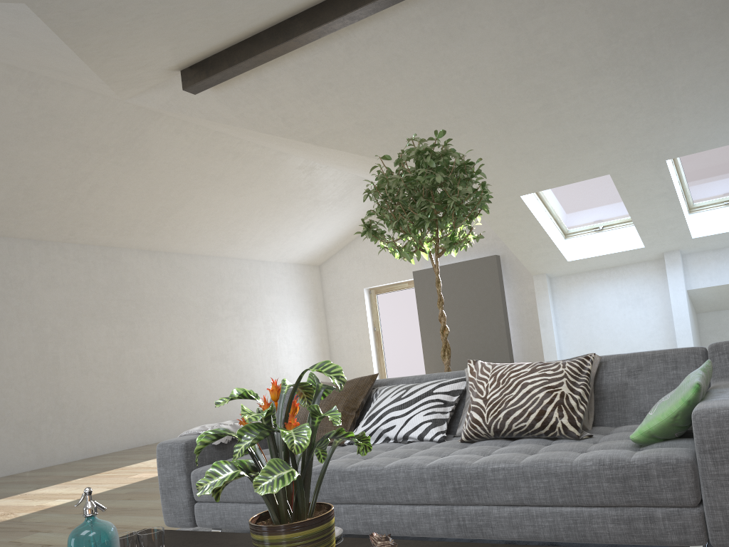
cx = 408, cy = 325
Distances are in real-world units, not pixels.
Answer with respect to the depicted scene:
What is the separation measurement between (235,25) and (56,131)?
2.67 m

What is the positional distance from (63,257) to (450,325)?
5960 mm

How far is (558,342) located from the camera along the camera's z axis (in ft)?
31.1

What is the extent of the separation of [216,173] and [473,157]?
3486 millimetres

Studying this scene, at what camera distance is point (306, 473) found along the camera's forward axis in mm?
1425

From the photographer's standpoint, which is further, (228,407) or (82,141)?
(228,407)

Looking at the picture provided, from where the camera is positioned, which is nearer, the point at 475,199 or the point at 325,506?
the point at 325,506

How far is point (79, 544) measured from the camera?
1.54m

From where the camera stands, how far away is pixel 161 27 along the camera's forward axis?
14.1 feet

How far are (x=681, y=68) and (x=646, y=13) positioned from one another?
751 millimetres

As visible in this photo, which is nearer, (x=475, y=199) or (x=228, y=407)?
(x=475, y=199)

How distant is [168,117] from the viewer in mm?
6877

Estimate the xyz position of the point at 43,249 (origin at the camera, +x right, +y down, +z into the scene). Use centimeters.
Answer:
(-455, -95, 786)

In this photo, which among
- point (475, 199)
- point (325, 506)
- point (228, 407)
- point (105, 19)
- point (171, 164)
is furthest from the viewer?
point (228, 407)

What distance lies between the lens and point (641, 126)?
6236mm

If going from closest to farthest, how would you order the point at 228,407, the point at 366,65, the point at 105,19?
the point at 105,19 → the point at 366,65 → the point at 228,407

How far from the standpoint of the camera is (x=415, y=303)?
11.9 metres

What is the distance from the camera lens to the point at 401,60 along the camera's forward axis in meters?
5.63

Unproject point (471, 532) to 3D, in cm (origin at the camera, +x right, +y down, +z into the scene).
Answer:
(22, 70, 216)

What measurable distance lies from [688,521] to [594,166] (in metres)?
5.70

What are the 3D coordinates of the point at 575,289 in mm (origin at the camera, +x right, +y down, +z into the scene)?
(2472, -538, 9335)

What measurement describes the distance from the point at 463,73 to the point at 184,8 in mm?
2563

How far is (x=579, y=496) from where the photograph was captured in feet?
6.45
